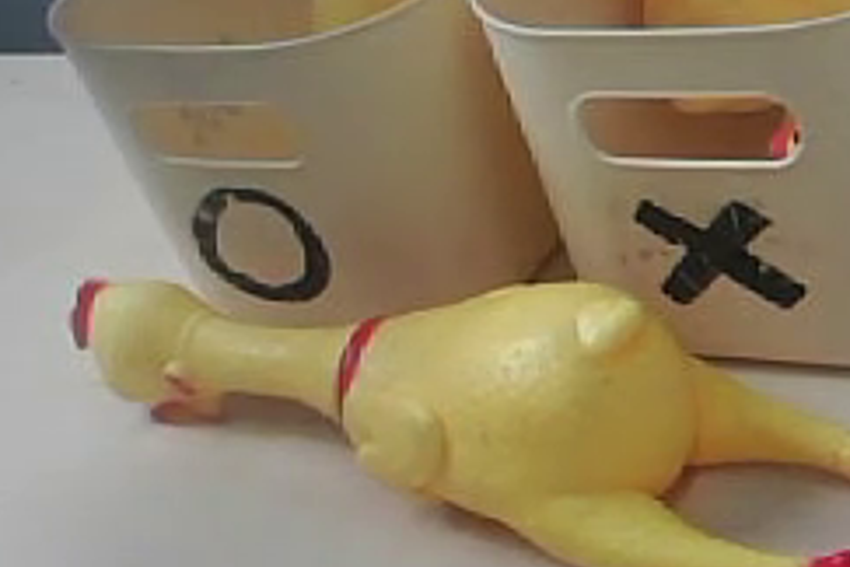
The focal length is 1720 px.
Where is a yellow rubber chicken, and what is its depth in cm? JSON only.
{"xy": [547, 411], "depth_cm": 54.0}
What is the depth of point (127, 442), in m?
0.684
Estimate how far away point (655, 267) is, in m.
0.605
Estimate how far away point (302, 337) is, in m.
0.641
